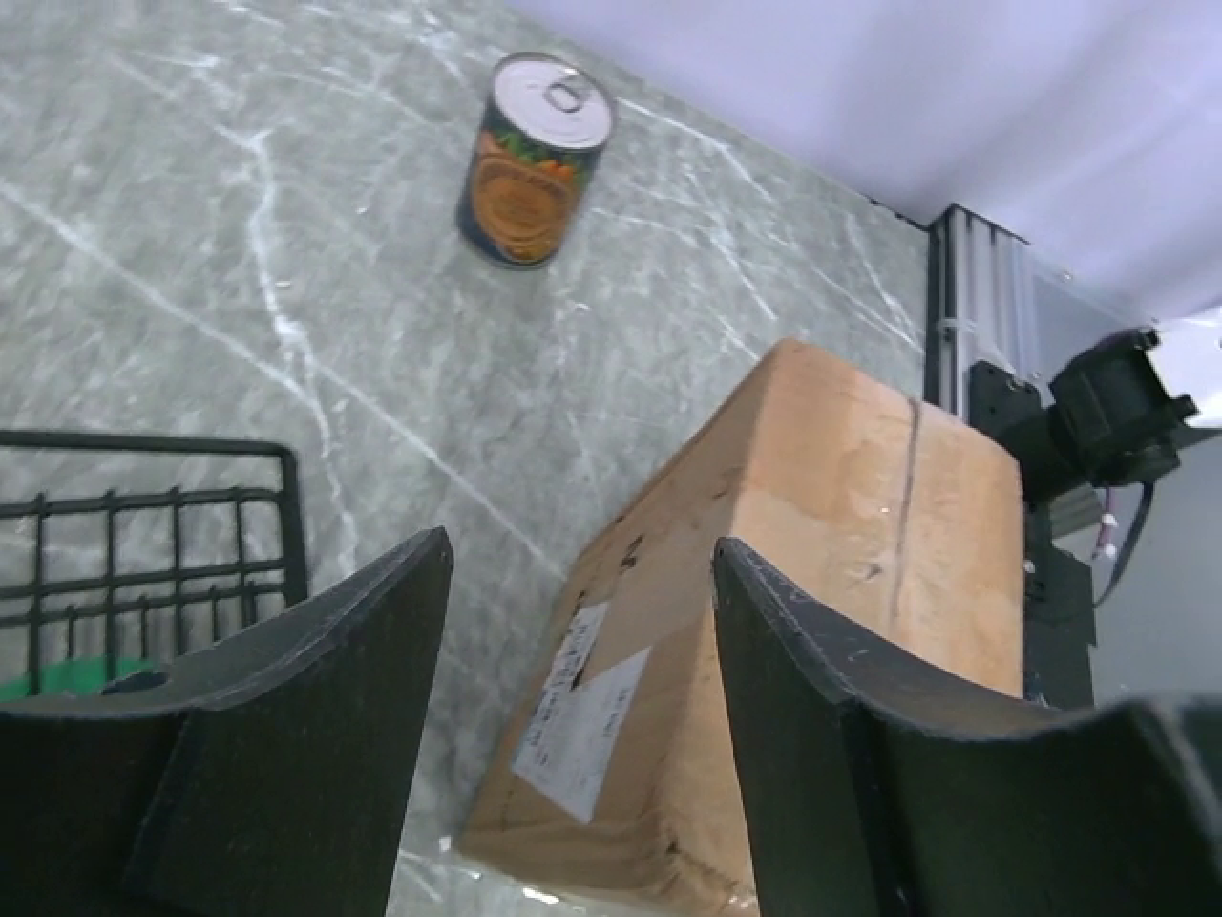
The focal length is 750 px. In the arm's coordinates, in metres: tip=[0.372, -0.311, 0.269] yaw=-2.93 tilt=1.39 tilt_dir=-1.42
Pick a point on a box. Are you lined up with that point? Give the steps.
Box: at (881, 501)
Where the gripper would land if lowered straight down: (425, 733)
Offset right in the image ~ 0.106 m
Offset up in the image ~ 0.044 m
Image right, in the arm's axes = (cos(yaw), sin(yaw)) = (cos(-2.93), sin(-2.93)) = (-0.978, -0.210)
Image up, in the arm's axes = (-sin(yaw), cos(yaw)) = (0.210, -0.978)
Move = offset right * image right + offset up * image up = 0.106 * (-0.978, -0.210) + 0.044 * (0.210, -0.978) = (-0.094, -0.065) m
Target = tip + move = (0.372, -0.311) + (-0.094, -0.065) = (0.278, -0.376) m
Length of the move = sqrt((-0.094)**2 + (-0.065)**2) = 0.114 m
Lined up (within 0.02 m)? 0.114 >= 0.02, so no
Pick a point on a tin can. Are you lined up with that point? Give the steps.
Tin can: at (548, 119)
Where the gripper would land if lowered straight down: (425, 733)
Offset right in the image ~ 0.014 m
Offset up in the image ~ 0.308 m
Image right, in the arm's axes = (cos(yaw), sin(yaw)) = (cos(-2.93), sin(-2.93)) = (-0.978, -0.210)
Image up, in the arm's axes = (-sin(yaw), cos(yaw)) = (0.210, -0.978)
Move = offset right * image right + offset up * image up = 0.014 * (-0.978, -0.210) + 0.308 * (0.210, -0.978) = (0.051, -0.304) m
Target = tip + move = (0.372, -0.311) + (0.051, -0.304) = (0.423, -0.615) m
Length of the move = sqrt(0.051**2 + (-0.304)**2) = 0.308 m
Lined up (within 0.02 m)? 0.308 >= 0.02, so no
